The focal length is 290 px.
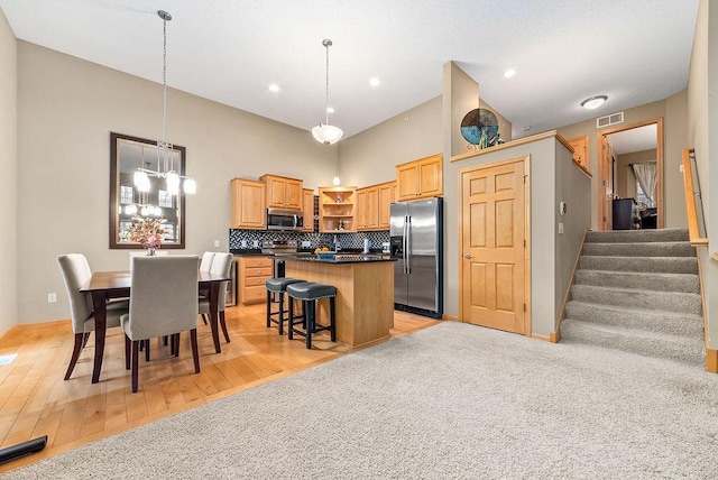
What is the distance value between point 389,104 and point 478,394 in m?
4.89

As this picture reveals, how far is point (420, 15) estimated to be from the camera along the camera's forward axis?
321cm

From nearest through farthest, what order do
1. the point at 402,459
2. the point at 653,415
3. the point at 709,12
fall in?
the point at 402,459
the point at 653,415
the point at 709,12

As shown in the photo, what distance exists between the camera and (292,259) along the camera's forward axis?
3521 millimetres

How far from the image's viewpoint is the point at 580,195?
4078mm

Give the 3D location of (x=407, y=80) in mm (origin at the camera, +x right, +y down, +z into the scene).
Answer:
(756, -2478, 4559)

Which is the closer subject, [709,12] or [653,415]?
[653,415]

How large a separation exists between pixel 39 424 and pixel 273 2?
12.7 ft

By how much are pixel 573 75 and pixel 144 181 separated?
584 centimetres

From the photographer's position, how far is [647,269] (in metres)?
3.56

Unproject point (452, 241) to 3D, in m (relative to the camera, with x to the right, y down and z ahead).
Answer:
(1.31, 0.02, 4.10)

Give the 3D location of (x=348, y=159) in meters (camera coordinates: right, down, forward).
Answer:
(-0.25, -1.92, 7.02)

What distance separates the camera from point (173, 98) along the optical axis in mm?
4852

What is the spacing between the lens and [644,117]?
5.23 m

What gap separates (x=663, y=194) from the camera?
5043 millimetres

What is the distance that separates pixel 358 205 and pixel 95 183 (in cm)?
433

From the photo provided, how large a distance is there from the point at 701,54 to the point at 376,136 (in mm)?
4594

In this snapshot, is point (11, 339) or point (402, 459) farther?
point (11, 339)

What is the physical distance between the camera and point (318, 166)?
6.86 metres

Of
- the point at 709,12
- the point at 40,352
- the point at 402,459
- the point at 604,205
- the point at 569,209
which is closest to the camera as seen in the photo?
the point at 402,459

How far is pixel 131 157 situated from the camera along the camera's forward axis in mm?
4461

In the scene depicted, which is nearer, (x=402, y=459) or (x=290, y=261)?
(x=402, y=459)

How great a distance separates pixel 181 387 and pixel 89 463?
2.52 feet
